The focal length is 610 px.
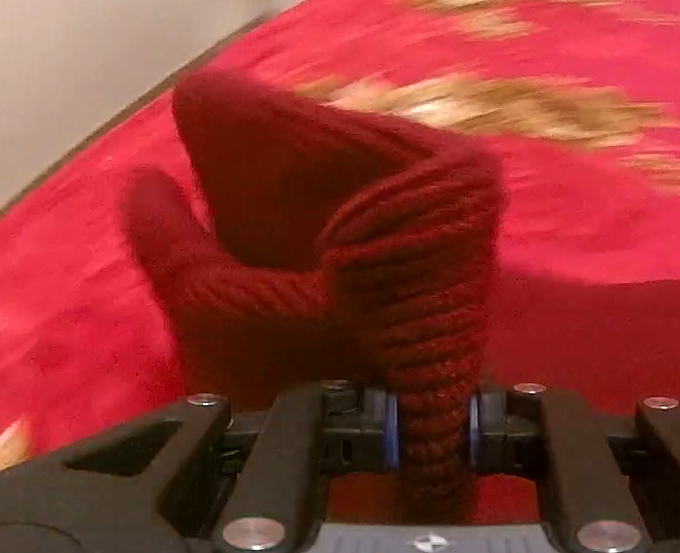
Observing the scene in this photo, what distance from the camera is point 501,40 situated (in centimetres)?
86.5

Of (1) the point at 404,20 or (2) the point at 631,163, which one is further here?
(1) the point at 404,20

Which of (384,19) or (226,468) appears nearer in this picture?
(226,468)

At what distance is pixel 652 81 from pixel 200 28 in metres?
1.714

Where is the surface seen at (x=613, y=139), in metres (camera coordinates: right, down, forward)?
(0.303, -0.150, 0.610)

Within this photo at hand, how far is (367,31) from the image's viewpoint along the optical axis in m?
0.939

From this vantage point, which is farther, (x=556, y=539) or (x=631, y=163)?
(x=631, y=163)

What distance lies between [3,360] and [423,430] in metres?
0.436

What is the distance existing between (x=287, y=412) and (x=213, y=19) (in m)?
2.233

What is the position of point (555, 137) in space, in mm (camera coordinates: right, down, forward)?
(236, -152, 623)

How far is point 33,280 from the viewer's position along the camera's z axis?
0.512 meters

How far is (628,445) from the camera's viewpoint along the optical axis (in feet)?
0.291

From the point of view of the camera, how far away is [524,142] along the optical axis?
2.029 feet

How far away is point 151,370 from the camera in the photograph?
421mm

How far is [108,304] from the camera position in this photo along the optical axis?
47.6cm

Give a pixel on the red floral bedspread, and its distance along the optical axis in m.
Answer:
(654, 196), 0.519 m

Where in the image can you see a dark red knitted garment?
[370,237]

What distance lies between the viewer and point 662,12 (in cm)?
95.4

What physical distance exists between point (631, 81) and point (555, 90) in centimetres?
12.4
